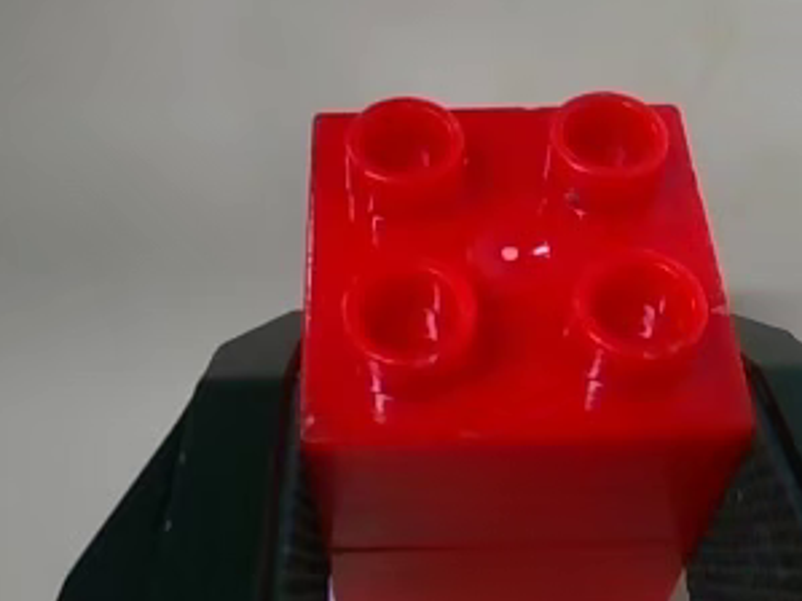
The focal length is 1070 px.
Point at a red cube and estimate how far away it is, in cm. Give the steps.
Pixel: (524, 385)
Endpoints: (305, 362), (736, 351)
Apparent span = √((736 − 305)² + (362 − 351)²) = 431 px
True span ≈ 3.0 cm
Depth = focal length × true span / apparent span = 1070 × 3.0 / 431 = 7.4 cm
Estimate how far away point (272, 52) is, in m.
0.152
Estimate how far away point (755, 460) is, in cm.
7.2
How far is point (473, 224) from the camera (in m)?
0.081
